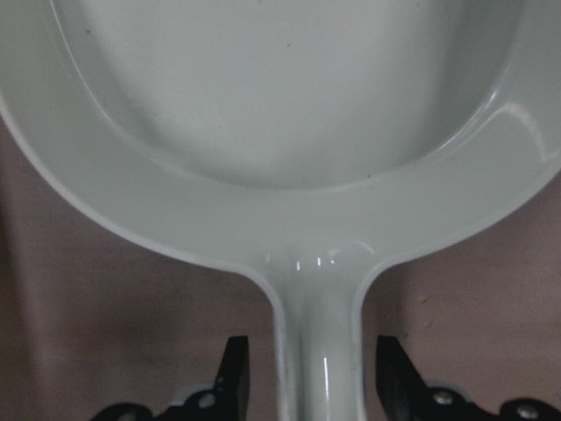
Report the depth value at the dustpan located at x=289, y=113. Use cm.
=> 18.6
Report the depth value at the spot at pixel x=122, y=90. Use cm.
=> 18.1
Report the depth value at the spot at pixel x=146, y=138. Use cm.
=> 18.6
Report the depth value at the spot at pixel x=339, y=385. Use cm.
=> 14.3
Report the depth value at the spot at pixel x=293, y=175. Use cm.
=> 19.2
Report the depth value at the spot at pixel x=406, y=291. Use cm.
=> 21.0
